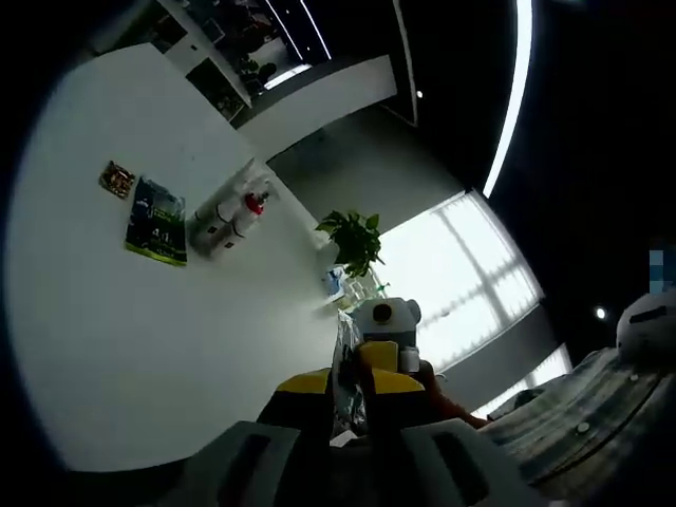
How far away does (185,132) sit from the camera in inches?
16.14

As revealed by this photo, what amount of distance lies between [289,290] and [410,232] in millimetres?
2225

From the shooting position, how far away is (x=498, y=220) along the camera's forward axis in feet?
7.640

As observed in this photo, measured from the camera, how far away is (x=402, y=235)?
8.590 feet

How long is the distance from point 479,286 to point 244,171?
2.576m

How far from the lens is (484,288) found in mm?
2212

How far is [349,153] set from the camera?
3057 mm

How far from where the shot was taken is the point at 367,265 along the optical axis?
1.189 meters

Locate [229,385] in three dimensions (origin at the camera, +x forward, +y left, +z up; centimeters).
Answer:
(25.4, 16.9, -16.8)

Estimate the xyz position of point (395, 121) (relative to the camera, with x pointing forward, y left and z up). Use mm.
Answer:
(3062, -784, 2399)

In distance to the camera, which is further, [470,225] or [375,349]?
[470,225]

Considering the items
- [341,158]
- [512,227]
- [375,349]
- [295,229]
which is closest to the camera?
[375,349]

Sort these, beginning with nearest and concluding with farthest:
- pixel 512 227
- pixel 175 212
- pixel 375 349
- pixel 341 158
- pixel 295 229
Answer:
pixel 375 349 → pixel 175 212 → pixel 295 229 → pixel 512 227 → pixel 341 158

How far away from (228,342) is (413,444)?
0.338 meters

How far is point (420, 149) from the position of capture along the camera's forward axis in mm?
2828

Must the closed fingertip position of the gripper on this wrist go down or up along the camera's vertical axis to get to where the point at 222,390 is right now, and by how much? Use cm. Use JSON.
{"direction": "down", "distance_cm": 11.7}

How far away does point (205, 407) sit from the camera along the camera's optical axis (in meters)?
0.192

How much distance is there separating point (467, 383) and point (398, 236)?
1924 mm

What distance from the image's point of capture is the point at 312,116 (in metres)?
2.351

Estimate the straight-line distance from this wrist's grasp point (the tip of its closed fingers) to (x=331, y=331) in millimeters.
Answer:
679

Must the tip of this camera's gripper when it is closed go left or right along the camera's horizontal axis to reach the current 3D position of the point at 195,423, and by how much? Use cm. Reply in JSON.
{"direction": "left", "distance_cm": 17.3}

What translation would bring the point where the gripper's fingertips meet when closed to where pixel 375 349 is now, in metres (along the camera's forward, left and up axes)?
(0.019, -0.021, -0.005)

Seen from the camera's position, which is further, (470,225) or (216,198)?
(470,225)

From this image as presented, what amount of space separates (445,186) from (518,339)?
6.992 ft

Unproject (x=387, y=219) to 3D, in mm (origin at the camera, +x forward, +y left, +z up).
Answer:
(2697, -484, 596)

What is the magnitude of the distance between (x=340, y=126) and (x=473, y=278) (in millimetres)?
3126

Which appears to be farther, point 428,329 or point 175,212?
point 428,329
